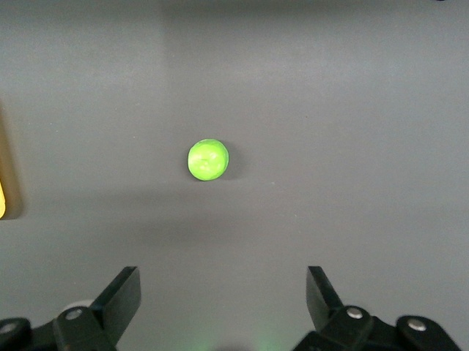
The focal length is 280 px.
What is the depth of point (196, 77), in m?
0.53
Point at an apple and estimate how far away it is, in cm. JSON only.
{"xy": [209, 160], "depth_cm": 50.1}
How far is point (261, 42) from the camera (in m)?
0.52
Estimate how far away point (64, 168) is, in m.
0.58
